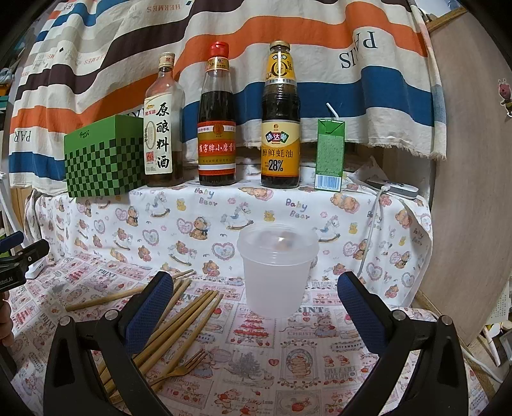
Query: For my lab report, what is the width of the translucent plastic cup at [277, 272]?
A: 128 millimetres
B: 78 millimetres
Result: B
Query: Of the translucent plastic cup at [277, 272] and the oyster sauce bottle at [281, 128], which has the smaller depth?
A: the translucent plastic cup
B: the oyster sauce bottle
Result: A
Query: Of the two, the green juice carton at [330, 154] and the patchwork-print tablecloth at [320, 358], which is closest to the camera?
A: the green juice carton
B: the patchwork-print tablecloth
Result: B
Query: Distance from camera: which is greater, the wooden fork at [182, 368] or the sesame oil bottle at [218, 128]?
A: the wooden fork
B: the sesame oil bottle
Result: B
